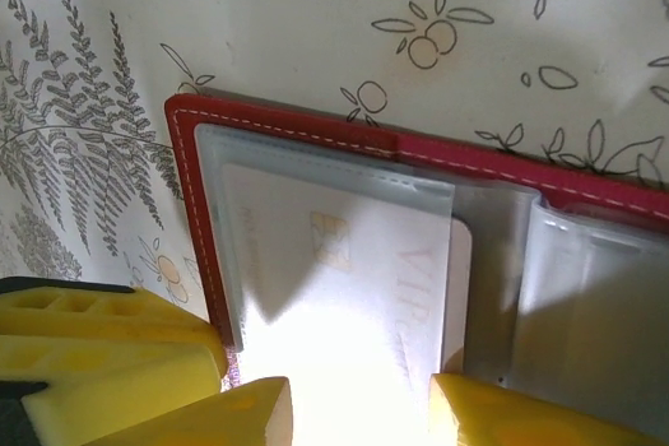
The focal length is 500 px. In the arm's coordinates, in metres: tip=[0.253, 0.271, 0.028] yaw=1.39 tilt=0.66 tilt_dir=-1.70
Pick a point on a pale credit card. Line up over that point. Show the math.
Pale credit card: pixel (342, 270)
Spot straight below the gripper: (391, 368)
Error right in the image ~ -0.012 m
Error up in the image ~ 0.019 m
Image right, in the arm's axes = (cos(yaw), sin(yaw)) = (cos(1.39), sin(1.39)) = (0.180, 0.984)
Image up, in the arm's axes = (-sin(yaw), cos(yaw)) = (-0.984, 0.180)
Move = error right * image right + error up * image up = -0.012 * (0.180, 0.984) + 0.019 * (-0.984, 0.180) = (-0.021, -0.008) m
New position = tip + move = (0.253, 0.271) + (-0.021, -0.008) = (0.232, 0.263) m
Length of the move = sqrt((-0.021)**2 + (-0.008)**2) = 0.022 m
Lined up to begin with (within 0.02 m)? 0.022 >= 0.02, so no
